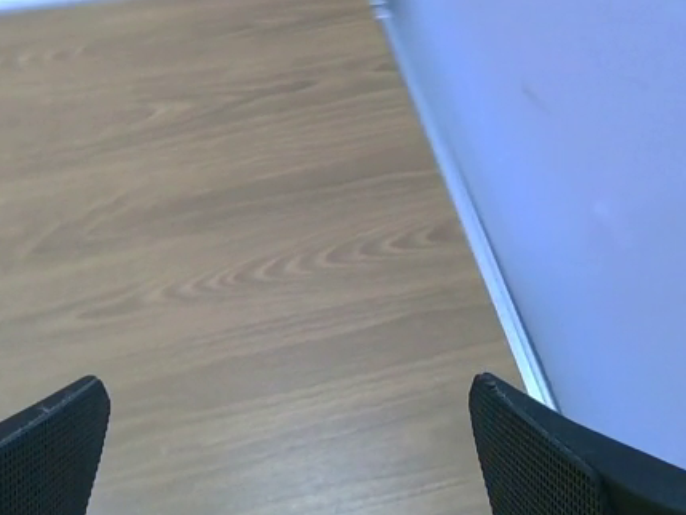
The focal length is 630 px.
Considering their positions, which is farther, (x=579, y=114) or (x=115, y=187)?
(x=115, y=187)

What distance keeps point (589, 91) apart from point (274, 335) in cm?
24.5

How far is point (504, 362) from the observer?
0.428 metres

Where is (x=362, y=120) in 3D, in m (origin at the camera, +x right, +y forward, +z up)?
(0.015, 0.519, 0.110)

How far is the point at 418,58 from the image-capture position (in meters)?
0.566

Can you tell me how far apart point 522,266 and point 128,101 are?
0.332 m

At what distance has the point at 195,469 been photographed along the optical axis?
1.214 ft

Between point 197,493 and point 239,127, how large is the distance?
0.281 metres

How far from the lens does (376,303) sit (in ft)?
1.440

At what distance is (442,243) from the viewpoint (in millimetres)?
468

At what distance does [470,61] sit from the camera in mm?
519

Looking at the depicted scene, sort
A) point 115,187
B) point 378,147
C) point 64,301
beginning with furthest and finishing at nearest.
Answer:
point 378,147
point 115,187
point 64,301

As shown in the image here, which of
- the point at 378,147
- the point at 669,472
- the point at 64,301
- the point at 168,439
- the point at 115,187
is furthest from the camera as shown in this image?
the point at 378,147

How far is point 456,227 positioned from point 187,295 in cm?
20.3

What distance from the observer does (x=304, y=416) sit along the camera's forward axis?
394 mm

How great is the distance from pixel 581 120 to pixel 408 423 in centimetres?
21.5

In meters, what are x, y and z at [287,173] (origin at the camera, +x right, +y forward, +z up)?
(-0.043, 0.485, 0.063)

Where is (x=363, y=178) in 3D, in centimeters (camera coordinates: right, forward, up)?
(1.5, 49.0, 6.0)

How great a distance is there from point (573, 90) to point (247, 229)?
233mm

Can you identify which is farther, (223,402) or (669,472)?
(223,402)

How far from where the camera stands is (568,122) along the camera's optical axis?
16.11 inches

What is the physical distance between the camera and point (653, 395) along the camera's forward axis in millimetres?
368

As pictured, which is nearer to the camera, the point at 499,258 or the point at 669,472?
the point at 669,472
